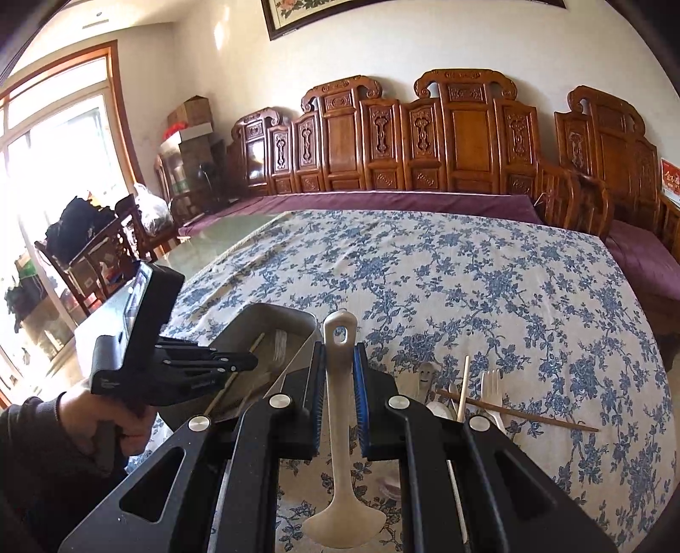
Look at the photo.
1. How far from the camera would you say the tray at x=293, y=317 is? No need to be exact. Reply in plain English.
The depth is 34 cm.
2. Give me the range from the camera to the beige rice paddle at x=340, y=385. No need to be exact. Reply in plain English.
The camera is 12 cm from the beige rice paddle at x=340, y=385.
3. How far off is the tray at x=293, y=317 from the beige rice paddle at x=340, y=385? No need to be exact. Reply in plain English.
Roughly 23 cm.
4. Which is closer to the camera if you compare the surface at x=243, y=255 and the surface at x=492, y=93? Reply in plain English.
It's the surface at x=243, y=255.
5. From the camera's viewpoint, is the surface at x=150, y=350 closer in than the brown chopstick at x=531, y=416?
yes
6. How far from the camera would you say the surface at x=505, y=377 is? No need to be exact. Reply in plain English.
24 cm, roughly.
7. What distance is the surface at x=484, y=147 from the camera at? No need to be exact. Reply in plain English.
Depth: 96 cm.
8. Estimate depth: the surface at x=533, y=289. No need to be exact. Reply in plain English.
Its depth is about 34 cm.
